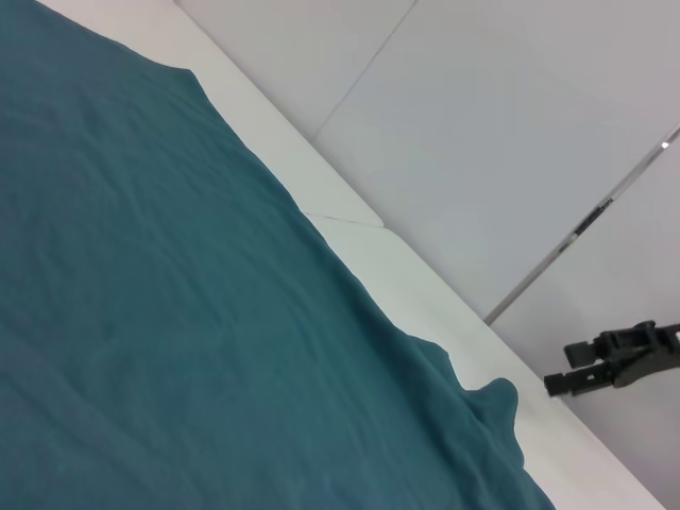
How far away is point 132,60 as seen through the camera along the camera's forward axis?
26.92 inches

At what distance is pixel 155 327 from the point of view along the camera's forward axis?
1.193ft

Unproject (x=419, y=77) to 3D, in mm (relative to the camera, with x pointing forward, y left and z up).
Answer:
(855, -114, 240)

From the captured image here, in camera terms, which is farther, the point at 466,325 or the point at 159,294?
the point at 466,325

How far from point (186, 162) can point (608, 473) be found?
53.2 centimetres

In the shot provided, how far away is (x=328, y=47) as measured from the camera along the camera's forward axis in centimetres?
92.5

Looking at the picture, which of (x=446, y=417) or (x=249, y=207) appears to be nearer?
(x=446, y=417)

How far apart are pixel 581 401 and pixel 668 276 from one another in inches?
6.89

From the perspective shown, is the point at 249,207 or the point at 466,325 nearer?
the point at 249,207

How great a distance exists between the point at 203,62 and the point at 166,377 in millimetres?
663

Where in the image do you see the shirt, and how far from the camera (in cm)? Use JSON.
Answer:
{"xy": [180, 319], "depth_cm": 38.6}

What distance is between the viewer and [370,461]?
0.401m

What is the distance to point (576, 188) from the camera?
0.765 m

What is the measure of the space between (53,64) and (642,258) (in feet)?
2.077

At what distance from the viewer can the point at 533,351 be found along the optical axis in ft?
2.622

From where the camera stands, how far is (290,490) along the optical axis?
1.094 feet

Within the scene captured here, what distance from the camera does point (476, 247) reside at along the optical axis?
829 mm

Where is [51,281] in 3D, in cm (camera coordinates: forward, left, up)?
(33.8, 14.6, -1.1)
